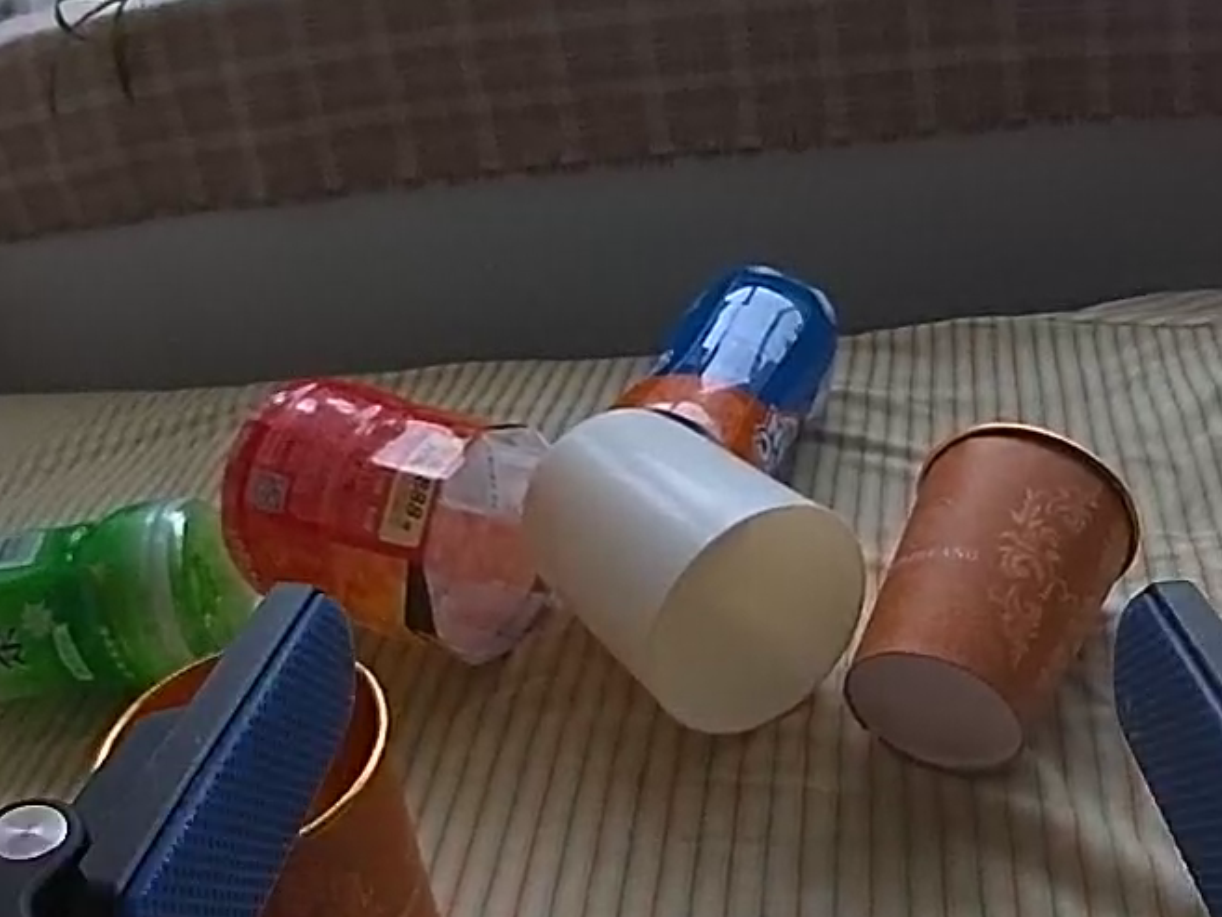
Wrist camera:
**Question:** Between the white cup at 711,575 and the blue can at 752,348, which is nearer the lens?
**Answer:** The white cup

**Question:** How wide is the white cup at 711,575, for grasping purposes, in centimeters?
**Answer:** 6.5 cm

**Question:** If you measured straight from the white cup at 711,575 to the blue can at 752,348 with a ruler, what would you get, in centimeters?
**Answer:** 13.8 cm

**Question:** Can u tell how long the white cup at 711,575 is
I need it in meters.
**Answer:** 0.106 m

